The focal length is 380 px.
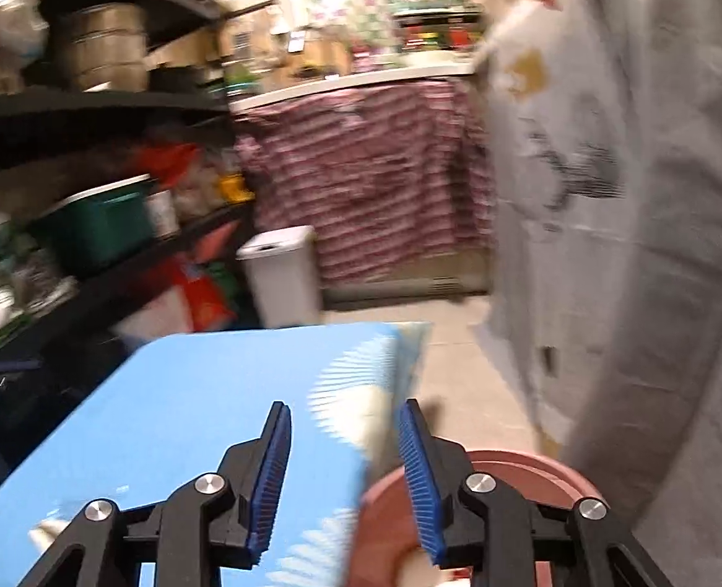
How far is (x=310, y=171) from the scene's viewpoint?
1225 mm

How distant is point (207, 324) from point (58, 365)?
0.479m

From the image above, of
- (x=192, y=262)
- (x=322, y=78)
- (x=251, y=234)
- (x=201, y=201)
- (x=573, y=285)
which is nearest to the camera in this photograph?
(x=573, y=285)

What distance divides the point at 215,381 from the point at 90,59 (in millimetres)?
861

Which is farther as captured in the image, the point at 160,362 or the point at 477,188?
the point at 477,188

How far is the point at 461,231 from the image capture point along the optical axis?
124.7 cm

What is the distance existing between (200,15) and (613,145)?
1219 millimetres

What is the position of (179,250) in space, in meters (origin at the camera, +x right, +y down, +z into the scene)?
(-0.437, -0.110, 0.844)

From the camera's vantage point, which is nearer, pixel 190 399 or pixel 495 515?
pixel 495 515

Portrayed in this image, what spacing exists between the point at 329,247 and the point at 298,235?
158 mm

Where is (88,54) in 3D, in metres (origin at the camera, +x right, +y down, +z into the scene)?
(-0.659, -0.615, 0.621)

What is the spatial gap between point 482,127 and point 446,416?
2.807 feet

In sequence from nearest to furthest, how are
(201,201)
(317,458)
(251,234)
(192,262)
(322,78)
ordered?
1. (317,458)
2. (192,262)
3. (201,201)
4. (251,234)
5. (322,78)

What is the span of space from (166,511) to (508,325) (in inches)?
40.17

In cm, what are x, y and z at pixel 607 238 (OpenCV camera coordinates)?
(28.5, -6.8, 36.9)

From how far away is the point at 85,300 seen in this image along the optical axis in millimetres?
534

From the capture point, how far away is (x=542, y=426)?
0.618 meters

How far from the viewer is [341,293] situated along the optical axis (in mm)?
1432

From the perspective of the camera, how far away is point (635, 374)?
0.269 m

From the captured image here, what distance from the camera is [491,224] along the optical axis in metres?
1.153

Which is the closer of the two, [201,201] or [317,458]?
[317,458]

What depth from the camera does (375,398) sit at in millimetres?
428

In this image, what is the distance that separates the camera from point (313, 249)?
131.2 cm
